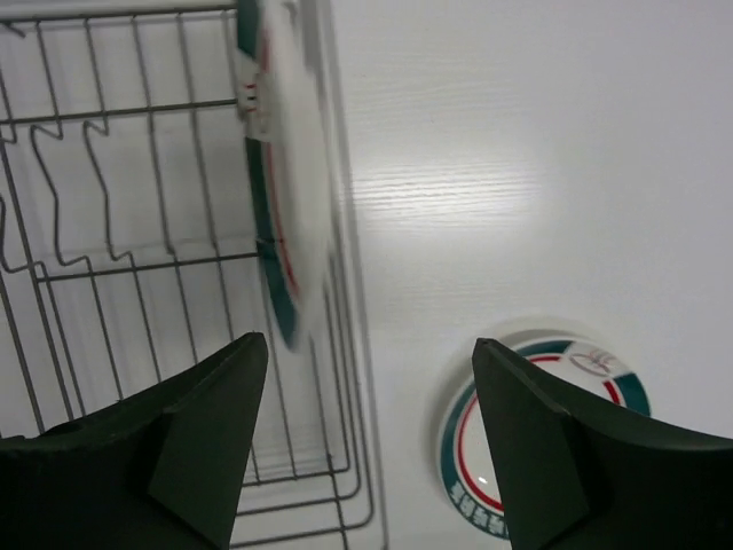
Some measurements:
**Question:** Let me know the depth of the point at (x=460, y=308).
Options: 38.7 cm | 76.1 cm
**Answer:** 38.7 cm

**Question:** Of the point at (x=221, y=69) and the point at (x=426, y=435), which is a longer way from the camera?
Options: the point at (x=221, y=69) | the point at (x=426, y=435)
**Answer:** the point at (x=426, y=435)

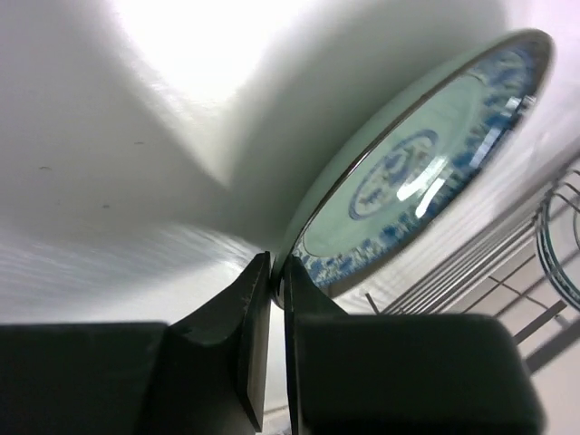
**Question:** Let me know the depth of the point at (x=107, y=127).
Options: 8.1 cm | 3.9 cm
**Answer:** 8.1 cm

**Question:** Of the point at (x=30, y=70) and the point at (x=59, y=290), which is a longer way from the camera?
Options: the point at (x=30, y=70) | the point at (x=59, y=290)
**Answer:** the point at (x=59, y=290)

